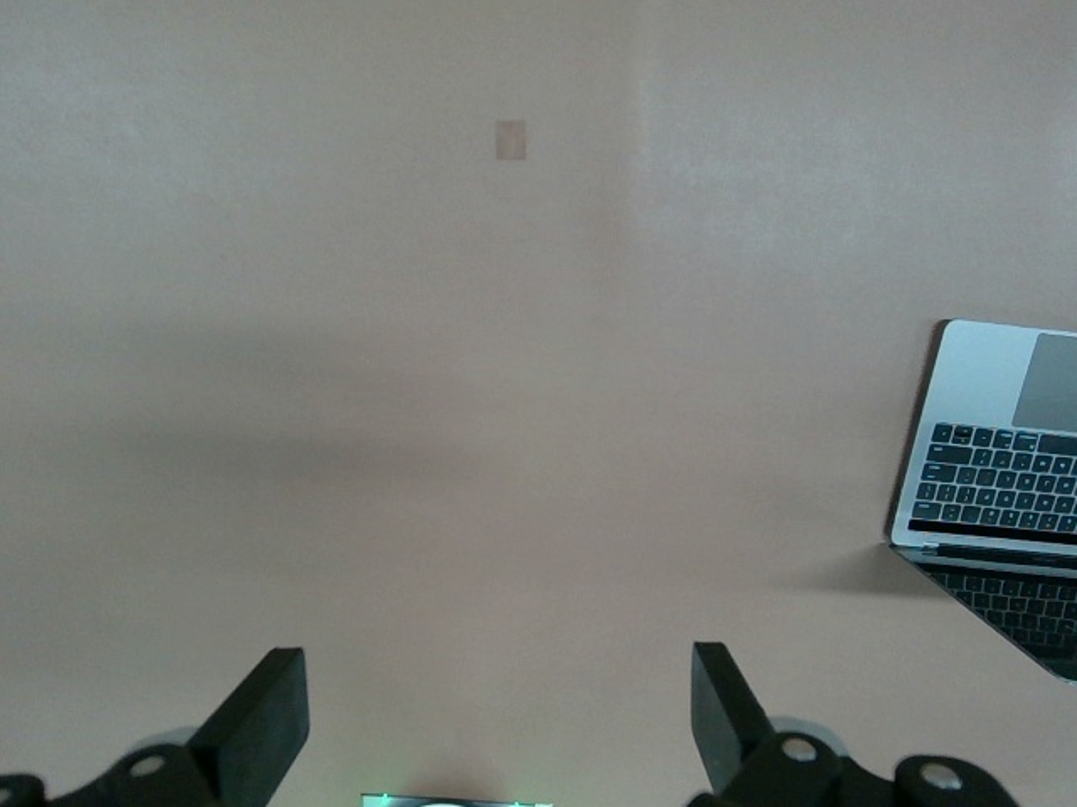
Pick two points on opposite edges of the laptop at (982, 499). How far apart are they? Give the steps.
Actual size ≈ 24.6 cm
Edge pixels: (982, 323), (982, 619)
Size in the image = 619 − 323 = 296 px
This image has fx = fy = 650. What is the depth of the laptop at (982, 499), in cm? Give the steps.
Depth = focal length × actual size ÷ size in the image = 650 × 24.6 ÷ 296 = 54.0 cm
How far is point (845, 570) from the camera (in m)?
0.61
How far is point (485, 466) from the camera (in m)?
0.58
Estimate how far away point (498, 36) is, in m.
0.50
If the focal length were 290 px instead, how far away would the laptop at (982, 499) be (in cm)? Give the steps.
Depth = focal length × actual size ÷ size in the image = 290 × 24.6 ÷ 296 = 24.1 cm
